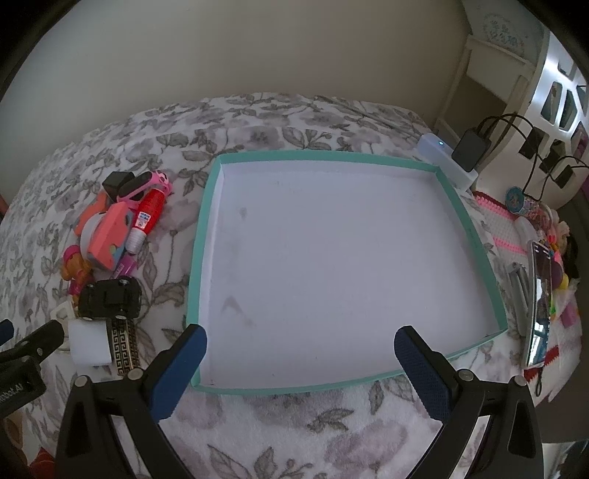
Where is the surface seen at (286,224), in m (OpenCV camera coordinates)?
(-0.012, -0.034, 0.216)

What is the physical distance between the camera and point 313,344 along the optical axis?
16.7 cm

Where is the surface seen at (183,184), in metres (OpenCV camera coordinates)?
(-0.140, -0.092, 0.240)

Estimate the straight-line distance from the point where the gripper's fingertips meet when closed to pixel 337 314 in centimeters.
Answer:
5.9

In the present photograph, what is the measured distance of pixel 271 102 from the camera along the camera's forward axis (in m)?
0.352

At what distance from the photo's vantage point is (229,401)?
0.142 m

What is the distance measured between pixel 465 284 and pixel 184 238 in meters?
0.301

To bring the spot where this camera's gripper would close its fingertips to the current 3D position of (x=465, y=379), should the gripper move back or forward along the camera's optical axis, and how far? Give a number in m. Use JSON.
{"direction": "back", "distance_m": 0.073}

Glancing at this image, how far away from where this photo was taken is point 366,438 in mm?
131

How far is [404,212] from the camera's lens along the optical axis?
0.236m

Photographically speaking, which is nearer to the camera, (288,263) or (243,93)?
(288,263)

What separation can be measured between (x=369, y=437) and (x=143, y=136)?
52.7 centimetres

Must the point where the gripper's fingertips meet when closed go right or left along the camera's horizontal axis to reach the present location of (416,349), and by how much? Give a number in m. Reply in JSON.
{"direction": "right", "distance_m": 0.047}

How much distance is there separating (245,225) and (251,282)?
59mm

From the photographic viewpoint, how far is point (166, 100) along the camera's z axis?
14.56 inches

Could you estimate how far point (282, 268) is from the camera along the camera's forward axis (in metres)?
0.195

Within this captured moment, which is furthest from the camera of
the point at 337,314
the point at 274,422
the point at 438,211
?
the point at 438,211

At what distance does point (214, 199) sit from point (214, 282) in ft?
0.294

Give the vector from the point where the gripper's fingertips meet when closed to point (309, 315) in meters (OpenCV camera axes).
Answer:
(0.007, 0.008, 0.048)

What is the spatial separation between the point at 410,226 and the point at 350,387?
0.577ft

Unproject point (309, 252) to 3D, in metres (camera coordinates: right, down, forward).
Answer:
(0.010, -0.006, 0.204)

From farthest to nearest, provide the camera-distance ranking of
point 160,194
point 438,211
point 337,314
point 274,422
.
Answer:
point 438,211 → point 160,194 → point 337,314 → point 274,422

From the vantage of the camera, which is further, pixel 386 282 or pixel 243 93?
pixel 243 93

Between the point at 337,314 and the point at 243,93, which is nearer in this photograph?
the point at 337,314

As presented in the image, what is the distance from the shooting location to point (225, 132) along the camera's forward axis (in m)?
0.279

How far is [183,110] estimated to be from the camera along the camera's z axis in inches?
13.45

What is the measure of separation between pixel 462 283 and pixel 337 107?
1.221 ft
